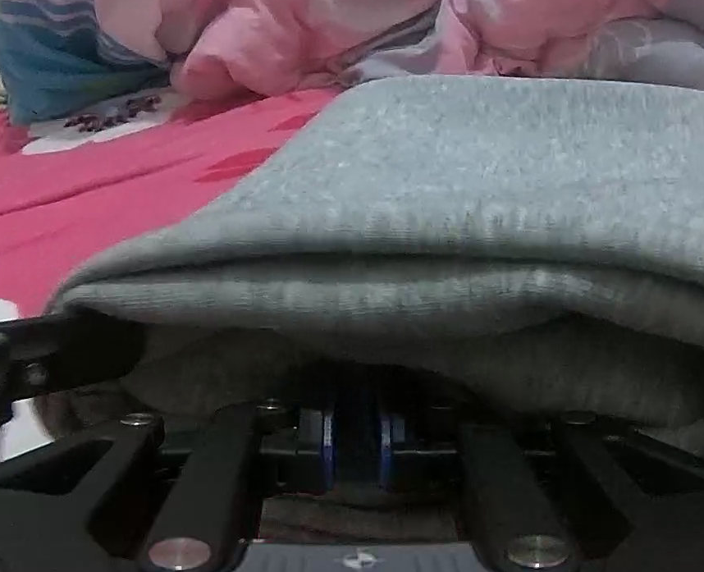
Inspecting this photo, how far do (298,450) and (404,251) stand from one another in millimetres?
36

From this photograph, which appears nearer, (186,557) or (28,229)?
(186,557)

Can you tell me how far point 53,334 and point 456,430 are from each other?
91mm

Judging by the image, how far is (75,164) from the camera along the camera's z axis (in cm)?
53.1

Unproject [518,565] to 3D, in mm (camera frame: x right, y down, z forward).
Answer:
(17, 29, 56)

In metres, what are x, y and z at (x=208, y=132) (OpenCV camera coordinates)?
(-0.131, -0.138, 0.535)

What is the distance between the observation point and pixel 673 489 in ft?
0.231

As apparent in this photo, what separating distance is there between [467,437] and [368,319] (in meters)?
0.026

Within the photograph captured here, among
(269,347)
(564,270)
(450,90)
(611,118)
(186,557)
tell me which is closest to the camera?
(186,557)

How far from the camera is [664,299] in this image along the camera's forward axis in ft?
0.265

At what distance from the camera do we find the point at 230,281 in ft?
0.367

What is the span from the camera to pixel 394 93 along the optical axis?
0.848 feet

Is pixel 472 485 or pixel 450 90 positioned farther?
pixel 450 90

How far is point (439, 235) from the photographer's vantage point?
95mm

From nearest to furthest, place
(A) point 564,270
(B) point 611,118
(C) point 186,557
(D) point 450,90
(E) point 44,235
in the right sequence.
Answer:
(C) point 186,557, (A) point 564,270, (B) point 611,118, (D) point 450,90, (E) point 44,235

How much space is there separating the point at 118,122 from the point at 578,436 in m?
0.681

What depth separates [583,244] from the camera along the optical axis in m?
0.084

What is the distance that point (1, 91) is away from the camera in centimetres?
89.2

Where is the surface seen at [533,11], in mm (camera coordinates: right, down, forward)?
(163, -243, 491)

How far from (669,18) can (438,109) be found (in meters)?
0.362

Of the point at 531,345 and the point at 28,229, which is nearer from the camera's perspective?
the point at 531,345

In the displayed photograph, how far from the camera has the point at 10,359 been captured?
0.114m

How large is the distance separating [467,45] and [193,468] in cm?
53.1
